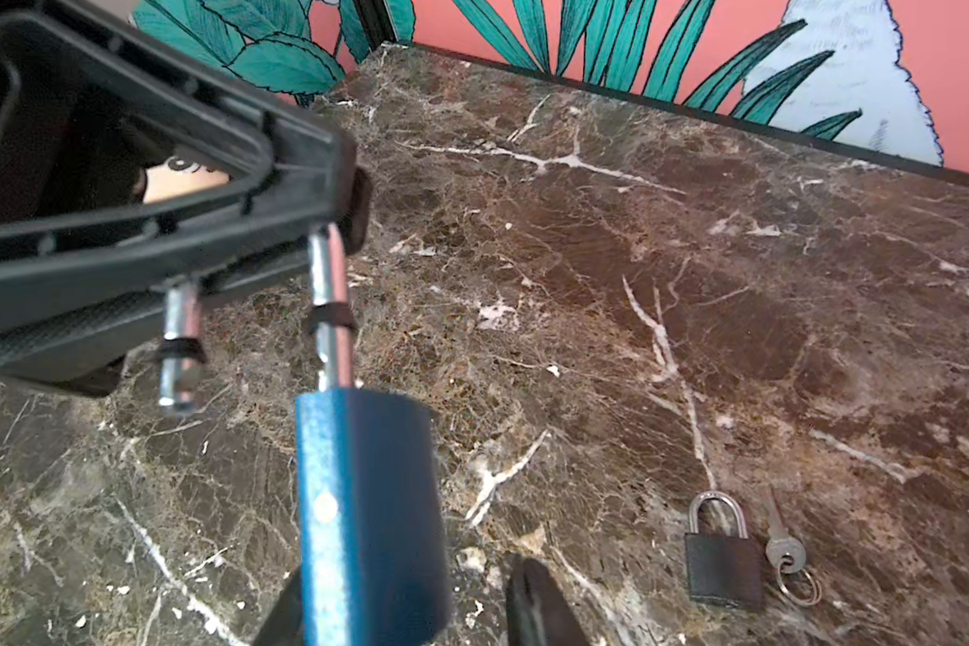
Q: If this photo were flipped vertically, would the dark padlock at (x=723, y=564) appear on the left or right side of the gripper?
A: Right
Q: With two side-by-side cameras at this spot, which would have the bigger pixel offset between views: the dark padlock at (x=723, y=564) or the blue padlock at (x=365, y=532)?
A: The blue padlock
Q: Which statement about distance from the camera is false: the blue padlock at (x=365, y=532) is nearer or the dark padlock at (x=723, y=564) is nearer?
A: The dark padlock is nearer
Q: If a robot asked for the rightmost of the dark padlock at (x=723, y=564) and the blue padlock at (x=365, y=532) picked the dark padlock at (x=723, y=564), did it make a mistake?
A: No
